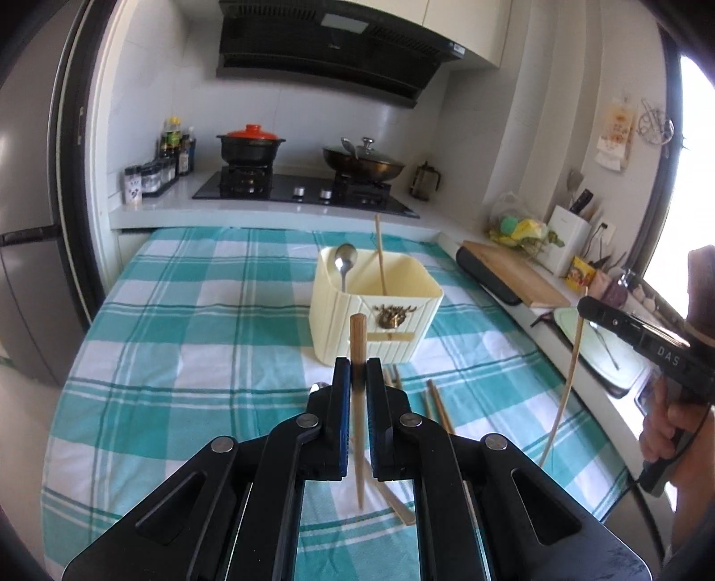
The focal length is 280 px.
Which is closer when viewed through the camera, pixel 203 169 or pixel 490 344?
pixel 490 344

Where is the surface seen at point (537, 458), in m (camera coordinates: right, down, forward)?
(0.270, 0.241, 0.290)

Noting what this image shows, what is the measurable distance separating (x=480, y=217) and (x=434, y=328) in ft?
2.336

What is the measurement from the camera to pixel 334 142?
113.5 cm

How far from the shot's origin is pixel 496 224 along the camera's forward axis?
3.109ft

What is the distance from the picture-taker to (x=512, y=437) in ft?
1.055

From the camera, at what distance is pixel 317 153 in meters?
1.145

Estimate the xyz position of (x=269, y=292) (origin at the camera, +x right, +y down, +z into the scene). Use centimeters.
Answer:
(-15.7, -0.7, 49.1)

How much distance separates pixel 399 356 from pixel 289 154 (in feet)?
3.552

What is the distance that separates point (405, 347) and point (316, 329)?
13.4 cm

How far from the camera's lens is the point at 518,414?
1.187 ft

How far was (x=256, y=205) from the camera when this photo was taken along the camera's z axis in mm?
705

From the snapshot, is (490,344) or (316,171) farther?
(316,171)

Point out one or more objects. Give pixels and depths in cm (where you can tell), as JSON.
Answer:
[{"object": "cream ribbed utensil holder", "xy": [375, 307], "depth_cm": 33.2}, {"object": "spoon", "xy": [345, 264], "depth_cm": 41.6}, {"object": "wooden chopstick", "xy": [357, 339]}]

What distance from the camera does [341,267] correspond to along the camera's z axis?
41.4 cm

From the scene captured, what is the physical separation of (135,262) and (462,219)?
3.755ft

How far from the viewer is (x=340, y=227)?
772 millimetres

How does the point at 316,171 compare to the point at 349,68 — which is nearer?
the point at 349,68
